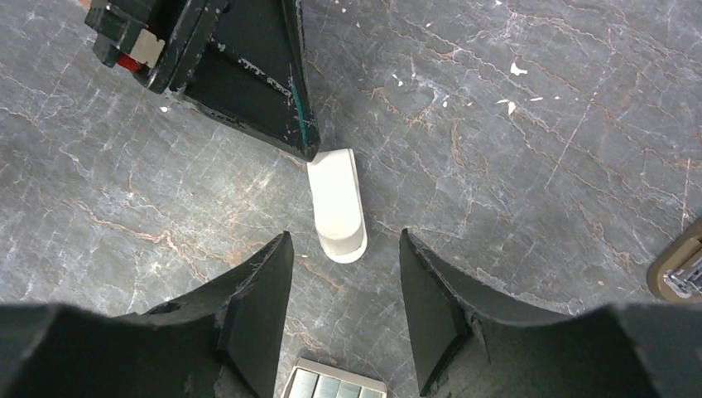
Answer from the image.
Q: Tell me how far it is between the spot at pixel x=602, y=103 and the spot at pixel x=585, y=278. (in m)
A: Around 0.111 m.
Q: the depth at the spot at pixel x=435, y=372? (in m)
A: Around 0.086 m.
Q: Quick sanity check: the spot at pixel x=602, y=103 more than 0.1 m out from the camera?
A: Yep.
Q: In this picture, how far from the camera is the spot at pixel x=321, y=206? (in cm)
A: Around 20.4 cm.
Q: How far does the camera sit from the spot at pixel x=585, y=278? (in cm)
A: Around 22.0 cm.
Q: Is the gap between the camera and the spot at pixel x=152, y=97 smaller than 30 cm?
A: Yep.
